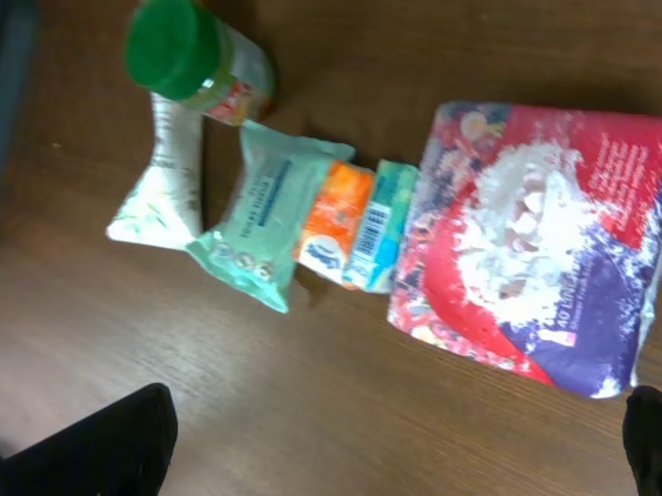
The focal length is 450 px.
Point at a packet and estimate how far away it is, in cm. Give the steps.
Position in the image: (243, 250)
Edges: (233, 287), (297, 136)
Size in the image = √((297 - 233)² + (287 - 136)²) = 164 px
Actual size ≈ 11.7 cm
Distance = focal length × actual size / size in the image = 450 × 11.7 / 164 = 32.1 cm
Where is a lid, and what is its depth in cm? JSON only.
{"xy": [173, 47], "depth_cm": 28.7}
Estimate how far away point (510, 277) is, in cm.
21.2
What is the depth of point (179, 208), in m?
0.35
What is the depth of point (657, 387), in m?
0.24
